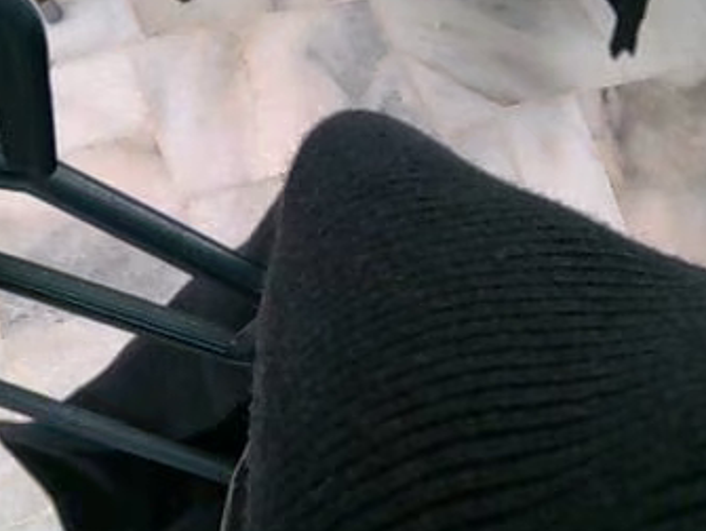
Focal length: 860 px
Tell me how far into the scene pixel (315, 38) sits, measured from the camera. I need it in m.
1.143 m
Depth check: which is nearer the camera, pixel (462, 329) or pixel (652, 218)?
pixel (462, 329)
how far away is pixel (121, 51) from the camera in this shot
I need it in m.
1.087 m
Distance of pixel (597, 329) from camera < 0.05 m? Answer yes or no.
no
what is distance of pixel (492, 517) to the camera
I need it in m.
0.076 m
